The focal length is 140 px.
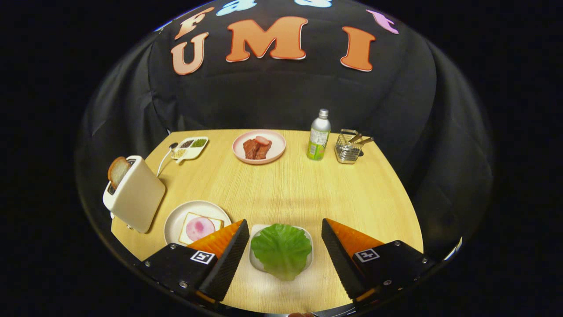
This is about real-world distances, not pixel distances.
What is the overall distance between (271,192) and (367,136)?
2.072 feet

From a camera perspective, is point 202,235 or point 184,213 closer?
point 202,235

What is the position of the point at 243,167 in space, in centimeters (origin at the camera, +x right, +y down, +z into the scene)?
(-14.3, 1.0, 46.2)

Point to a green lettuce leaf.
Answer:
(281,249)

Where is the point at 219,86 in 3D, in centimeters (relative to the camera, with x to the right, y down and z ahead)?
(-34.9, -46.3, 59.1)

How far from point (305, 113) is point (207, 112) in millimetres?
574

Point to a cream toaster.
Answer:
(136, 196)

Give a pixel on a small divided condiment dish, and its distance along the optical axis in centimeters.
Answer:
(190, 147), 51.9 centimeters

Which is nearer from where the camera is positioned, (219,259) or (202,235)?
(219,259)

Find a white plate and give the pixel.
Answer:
(176, 222)

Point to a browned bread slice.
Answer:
(117, 171)

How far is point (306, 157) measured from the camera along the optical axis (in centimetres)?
51.7

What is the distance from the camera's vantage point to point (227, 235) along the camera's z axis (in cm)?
10.5

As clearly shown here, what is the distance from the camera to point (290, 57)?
44.9 centimetres

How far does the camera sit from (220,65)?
19.23 inches

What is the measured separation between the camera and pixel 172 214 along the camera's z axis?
266 millimetres

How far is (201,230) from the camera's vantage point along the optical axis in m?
0.250

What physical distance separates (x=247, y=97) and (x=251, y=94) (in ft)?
0.089

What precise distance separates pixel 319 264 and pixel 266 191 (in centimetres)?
25.5

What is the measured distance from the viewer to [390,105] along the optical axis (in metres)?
0.523

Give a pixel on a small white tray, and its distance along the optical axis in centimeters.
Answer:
(255,261), 23.0 centimeters

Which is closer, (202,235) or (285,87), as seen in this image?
(202,235)

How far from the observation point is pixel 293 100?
61.5cm
